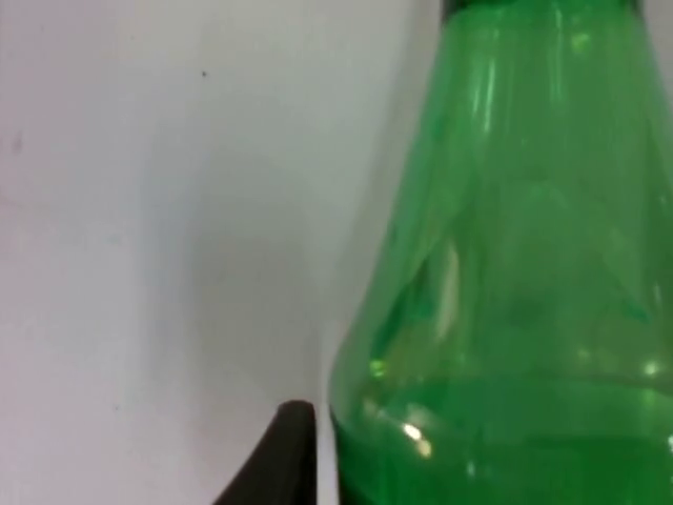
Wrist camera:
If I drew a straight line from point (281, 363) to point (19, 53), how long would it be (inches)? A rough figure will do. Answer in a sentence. In the real scene, point (281, 363) and point (19, 53) are separated by 3 inches, point to point.
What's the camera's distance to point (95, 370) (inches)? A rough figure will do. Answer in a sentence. From where the picture was taken, point (95, 370) is about 5 inches away.
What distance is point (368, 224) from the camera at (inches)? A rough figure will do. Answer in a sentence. From the look of it, point (368, 224) is 5 inches from the camera.
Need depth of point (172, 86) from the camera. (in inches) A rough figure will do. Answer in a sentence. The camera's distance to point (172, 86) comes out to 5 inches.
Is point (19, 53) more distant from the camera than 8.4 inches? no
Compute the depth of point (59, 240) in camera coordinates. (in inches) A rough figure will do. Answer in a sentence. The estimated depth of point (59, 240) from the camera is 5 inches.
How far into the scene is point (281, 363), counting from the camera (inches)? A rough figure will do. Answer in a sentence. Measured from the camera, point (281, 363) is 5 inches away.
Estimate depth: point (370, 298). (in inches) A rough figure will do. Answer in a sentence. The depth at point (370, 298) is 5 inches.
